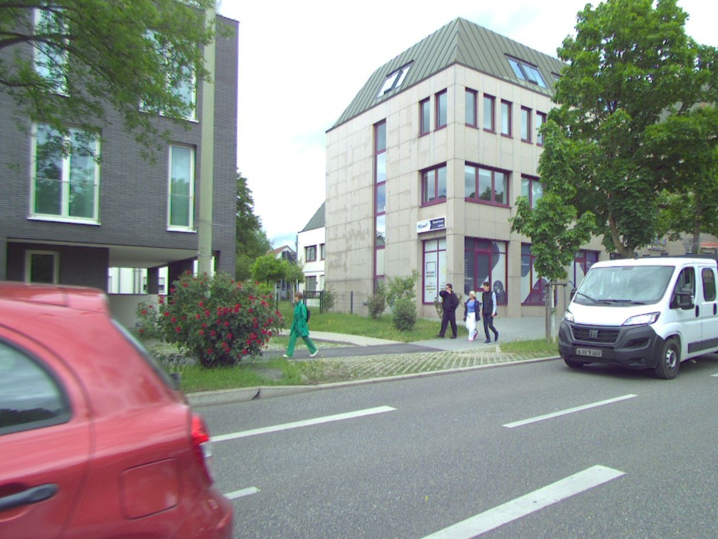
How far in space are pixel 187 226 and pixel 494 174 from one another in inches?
567

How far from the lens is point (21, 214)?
1520 centimetres

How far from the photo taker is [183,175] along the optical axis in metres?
17.9

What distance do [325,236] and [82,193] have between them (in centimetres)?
1852

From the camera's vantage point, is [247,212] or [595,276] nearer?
[595,276]

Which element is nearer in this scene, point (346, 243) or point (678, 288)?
point (678, 288)

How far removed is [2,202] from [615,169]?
18.0 meters

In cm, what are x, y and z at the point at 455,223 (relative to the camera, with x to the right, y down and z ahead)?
(427, -196, 2348)

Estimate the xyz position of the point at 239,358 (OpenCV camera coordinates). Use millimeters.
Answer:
(-2074, 1507, 9557)

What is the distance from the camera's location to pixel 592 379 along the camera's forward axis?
28.4 ft

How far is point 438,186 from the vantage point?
25037 mm

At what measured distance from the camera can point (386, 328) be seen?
64.3 ft

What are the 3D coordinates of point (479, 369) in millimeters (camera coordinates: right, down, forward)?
(2261, 1787, 9873)

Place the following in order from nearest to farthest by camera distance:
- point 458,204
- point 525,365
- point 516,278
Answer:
point 525,365
point 458,204
point 516,278

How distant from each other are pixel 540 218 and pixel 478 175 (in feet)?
34.0

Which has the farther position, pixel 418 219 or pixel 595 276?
pixel 418 219

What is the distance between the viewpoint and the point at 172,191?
17.6 metres

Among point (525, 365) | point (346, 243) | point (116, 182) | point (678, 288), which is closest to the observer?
point (678, 288)

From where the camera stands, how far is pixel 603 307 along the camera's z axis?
9.67 m

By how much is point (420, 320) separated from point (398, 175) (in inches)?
346

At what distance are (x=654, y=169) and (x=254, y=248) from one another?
1865 inches

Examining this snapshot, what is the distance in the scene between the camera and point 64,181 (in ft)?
52.5

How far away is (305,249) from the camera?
61941mm
